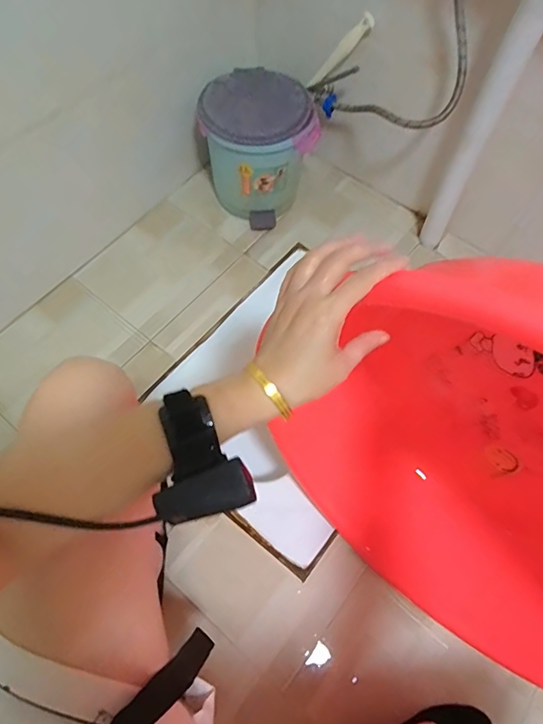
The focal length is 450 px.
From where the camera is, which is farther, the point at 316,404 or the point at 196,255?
the point at 196,255

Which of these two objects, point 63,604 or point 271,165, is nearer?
point 63,604

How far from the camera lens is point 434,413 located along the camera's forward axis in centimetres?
69.4

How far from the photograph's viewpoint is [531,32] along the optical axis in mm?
689

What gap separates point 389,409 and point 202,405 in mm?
461

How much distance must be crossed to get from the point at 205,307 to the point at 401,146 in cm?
59.1

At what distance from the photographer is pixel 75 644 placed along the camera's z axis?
14.44 inches

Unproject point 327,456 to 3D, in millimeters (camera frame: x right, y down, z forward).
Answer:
(95, 159, 766)

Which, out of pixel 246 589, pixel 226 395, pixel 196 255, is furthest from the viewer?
pixel 196 255

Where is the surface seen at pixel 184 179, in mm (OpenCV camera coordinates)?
(-221, -464, 1152)

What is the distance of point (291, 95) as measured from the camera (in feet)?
3.12

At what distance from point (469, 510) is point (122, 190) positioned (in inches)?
37.76

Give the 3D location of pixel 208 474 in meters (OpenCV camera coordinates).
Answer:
(-0.046, 0.082, 0.330)

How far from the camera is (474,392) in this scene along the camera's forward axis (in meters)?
0.63

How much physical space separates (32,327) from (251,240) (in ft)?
1.72

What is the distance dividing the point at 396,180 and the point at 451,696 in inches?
41.16

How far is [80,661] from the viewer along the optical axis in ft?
1.21

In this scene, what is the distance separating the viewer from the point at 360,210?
3.730 feet

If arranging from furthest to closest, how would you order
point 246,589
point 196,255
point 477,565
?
point 196,255 > point 246,589 > point 477,565

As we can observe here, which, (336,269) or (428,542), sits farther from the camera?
(428,542)

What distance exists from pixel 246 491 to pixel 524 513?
49.9cm

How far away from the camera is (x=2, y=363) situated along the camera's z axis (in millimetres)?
934

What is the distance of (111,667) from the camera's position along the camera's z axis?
383 mm
